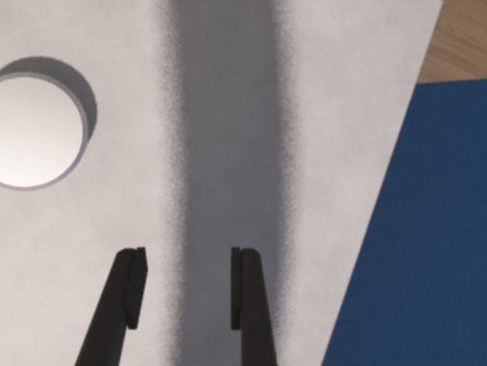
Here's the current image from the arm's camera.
Robot: what's my move to the spot at <40, 347> in my own frame, on all axes? In mm, please.

left 140 mm / down 283 mm / forward 176 mm

What's the fingertip-to-target distance if the target is the can at <25, 131>? In mm, please.

about 293 mm

Along the approach vector, what's the offset from the TCP to the spot at <151, 20>? In mm, please.

about 326 mm

lateral delta fingertips to the spot at <151, 20>
In mm, please.

left 58 mm

lateral offset of the spot at <341, 290> from the gripper fingers? In mm, please.

right 109 mm

up or down in the picture so the gripper points at the spot at <341, 290>

down

What is the forward (approach-axis) distance from the jaw tips to the spot at <341, 290>? In mm, please.

about 250 mm

